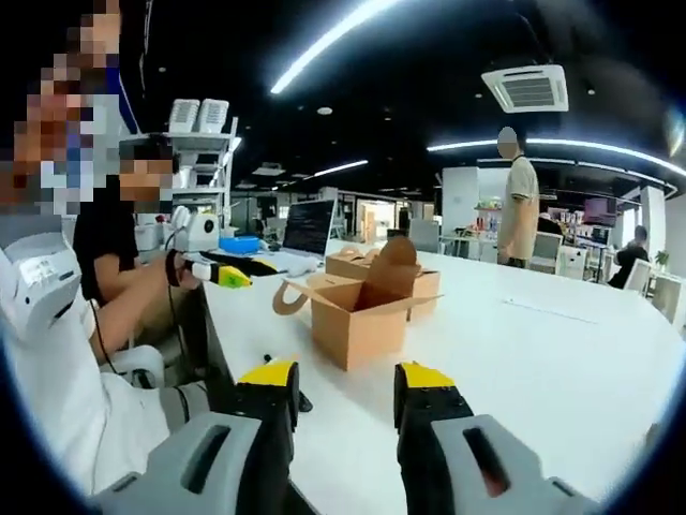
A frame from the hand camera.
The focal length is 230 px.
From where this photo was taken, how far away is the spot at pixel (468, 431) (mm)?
Roughly 46 mm.
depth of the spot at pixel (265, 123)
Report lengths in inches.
Its depth is about 130.9 in.
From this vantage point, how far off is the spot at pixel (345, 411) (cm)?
Depth: 18.7 cm.
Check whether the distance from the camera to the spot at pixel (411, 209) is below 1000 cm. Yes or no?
yes
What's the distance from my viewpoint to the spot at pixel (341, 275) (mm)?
About 561 mm.
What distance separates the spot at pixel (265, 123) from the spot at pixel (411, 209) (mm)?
Close to 3821 mm.
